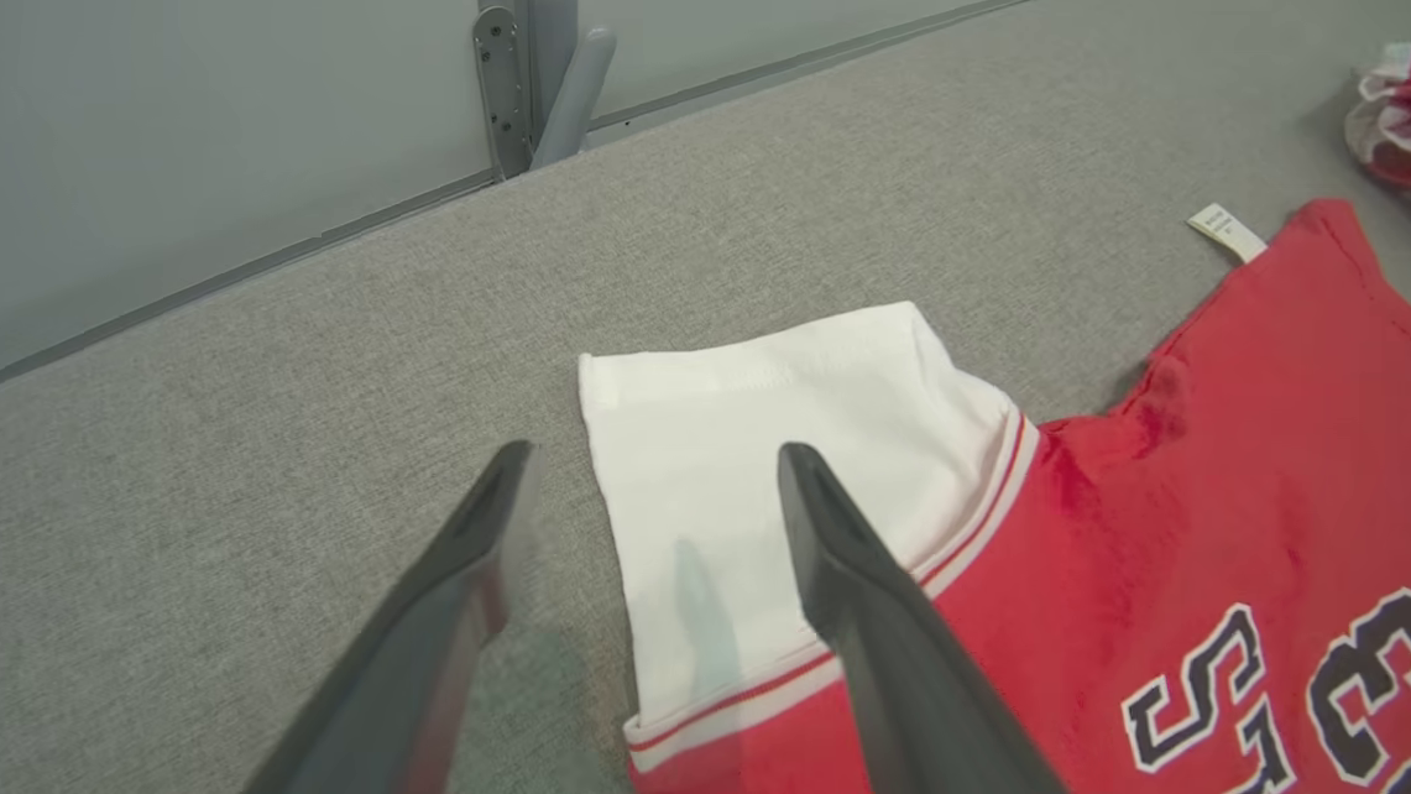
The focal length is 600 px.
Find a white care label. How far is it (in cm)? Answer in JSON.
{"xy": [1212, 220], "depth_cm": 28.5}
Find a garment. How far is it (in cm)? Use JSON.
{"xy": [1174, 560], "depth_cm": 19.9}
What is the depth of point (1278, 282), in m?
0.268
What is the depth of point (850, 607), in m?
0.076
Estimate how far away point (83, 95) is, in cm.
35.1
